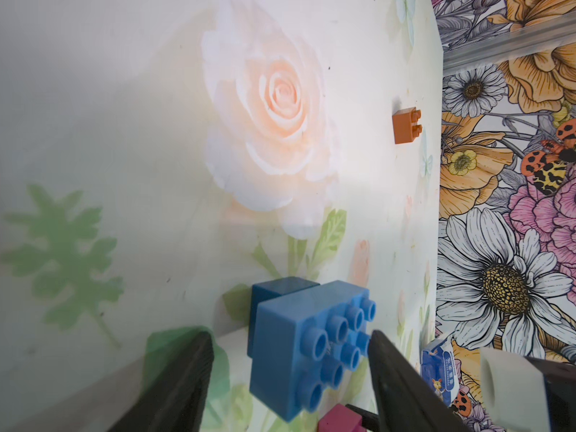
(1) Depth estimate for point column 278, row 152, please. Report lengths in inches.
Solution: 5.1
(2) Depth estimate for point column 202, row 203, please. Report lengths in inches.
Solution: 3.8
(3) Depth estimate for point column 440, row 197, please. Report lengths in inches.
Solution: 24.8
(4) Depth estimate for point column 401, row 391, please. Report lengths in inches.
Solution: 3.0
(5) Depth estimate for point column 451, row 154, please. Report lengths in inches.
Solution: 24.3
